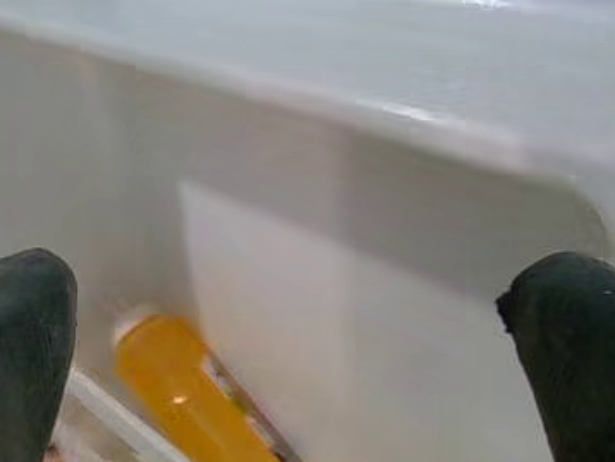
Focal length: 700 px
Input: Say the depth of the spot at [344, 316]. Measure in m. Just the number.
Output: 0.330
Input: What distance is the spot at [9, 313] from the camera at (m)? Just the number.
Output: 0.074
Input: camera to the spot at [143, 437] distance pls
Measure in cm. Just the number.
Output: 35.9
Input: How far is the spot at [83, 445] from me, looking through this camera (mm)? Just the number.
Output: 458
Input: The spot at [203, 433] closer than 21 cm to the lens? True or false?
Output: False.
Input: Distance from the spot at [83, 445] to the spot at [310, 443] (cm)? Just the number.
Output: 16.9
